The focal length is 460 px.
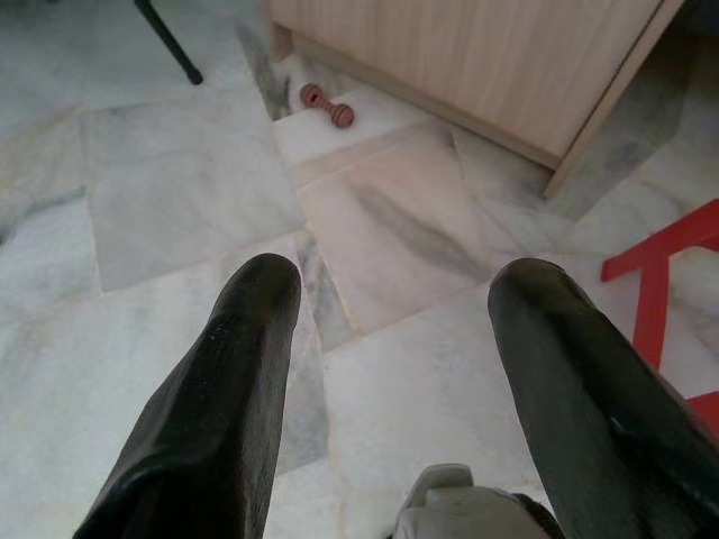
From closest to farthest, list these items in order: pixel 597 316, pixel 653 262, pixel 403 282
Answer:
pixel 597 316, pixel 653 262, pixel 403 282

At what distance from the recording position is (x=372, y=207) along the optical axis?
2.403 feet

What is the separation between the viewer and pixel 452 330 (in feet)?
2.11

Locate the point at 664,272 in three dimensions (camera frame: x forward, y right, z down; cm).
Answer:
(54.0, 35.9, 0.4)

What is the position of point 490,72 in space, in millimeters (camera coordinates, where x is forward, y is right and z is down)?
(616, 171, -269)

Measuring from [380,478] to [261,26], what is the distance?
2.829 feet

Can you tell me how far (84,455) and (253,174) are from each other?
47.0cm

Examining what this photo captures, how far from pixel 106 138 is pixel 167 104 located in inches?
4.88

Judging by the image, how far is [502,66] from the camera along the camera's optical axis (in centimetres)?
59.9

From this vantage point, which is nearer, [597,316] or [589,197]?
[597,316]

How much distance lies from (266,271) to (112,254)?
0.70 meters

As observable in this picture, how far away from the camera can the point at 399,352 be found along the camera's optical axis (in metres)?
0.63

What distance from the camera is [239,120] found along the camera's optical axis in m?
0.81

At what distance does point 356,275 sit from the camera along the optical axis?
2.228ft

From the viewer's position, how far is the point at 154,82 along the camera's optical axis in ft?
2.79

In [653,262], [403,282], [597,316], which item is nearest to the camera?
[597,316]

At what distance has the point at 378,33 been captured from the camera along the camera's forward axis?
676 millimetres

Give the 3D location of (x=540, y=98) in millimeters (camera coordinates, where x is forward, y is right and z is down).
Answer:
(602, 235, -228)

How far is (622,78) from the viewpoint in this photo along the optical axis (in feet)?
1.70

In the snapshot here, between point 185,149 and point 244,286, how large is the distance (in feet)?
2.57

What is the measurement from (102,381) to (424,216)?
521mm

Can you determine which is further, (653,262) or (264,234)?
(264,234)

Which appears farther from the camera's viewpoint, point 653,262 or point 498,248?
point 498,248
